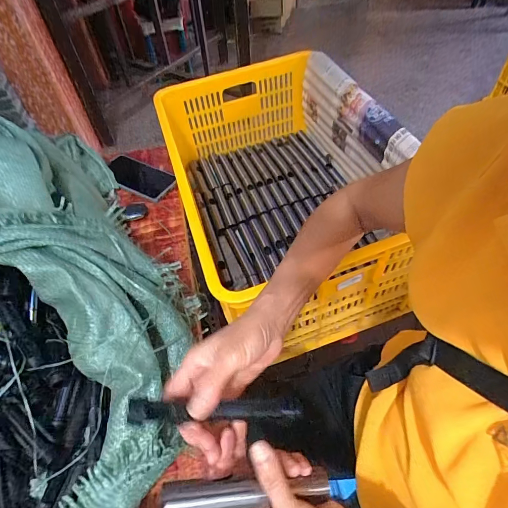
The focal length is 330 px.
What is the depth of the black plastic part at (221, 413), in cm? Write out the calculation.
Endpoints: (127, 412), (301, 410)
True size ≈ 14.7 cm
Size in the image = sqrt((301 - 127)^2 + (412 - 410)^2) = 174 px
Depth = focal length * true size / size in the image = 330 * 14.7 / 174 = 27.9 cm
